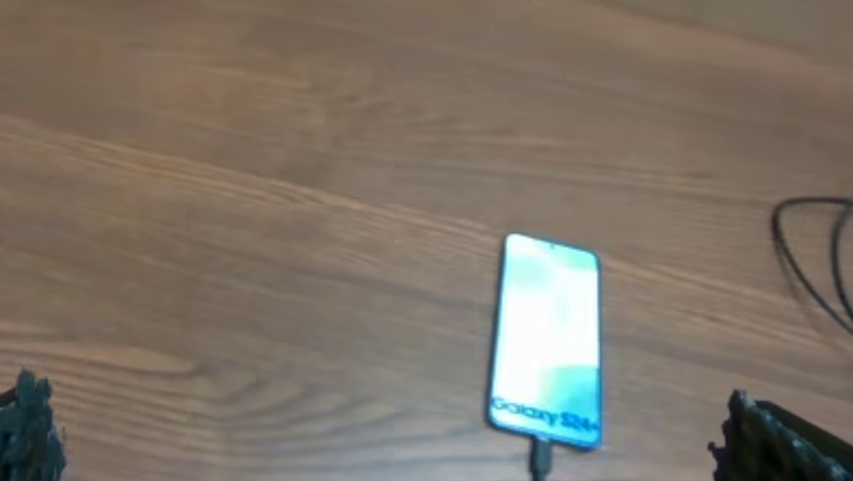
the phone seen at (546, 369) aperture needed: 75 millimeters.
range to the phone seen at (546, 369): 476 millimeters.
